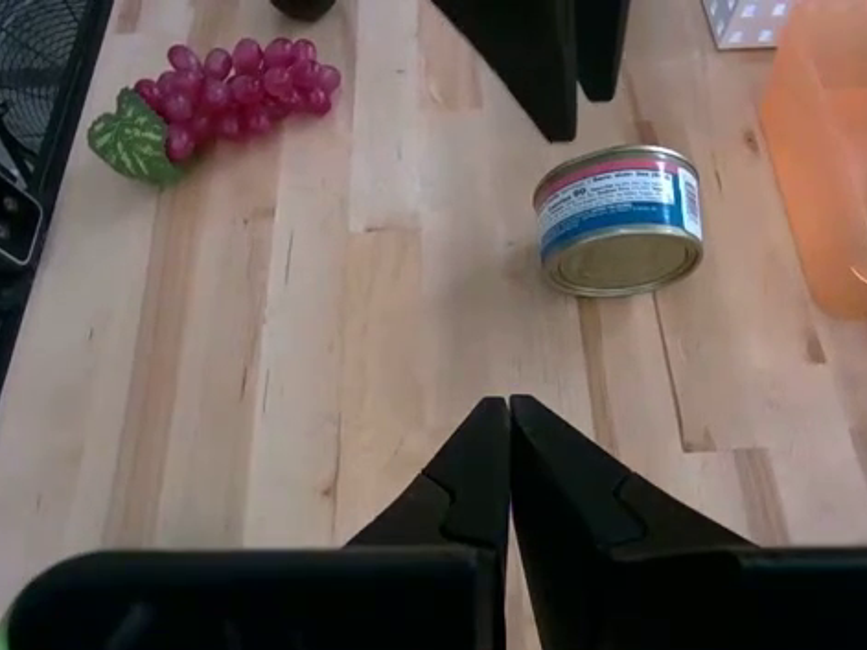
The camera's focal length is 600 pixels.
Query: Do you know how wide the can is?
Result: 7.5 centimeters
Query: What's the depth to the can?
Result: Somewhere near 27.4 centimeters.
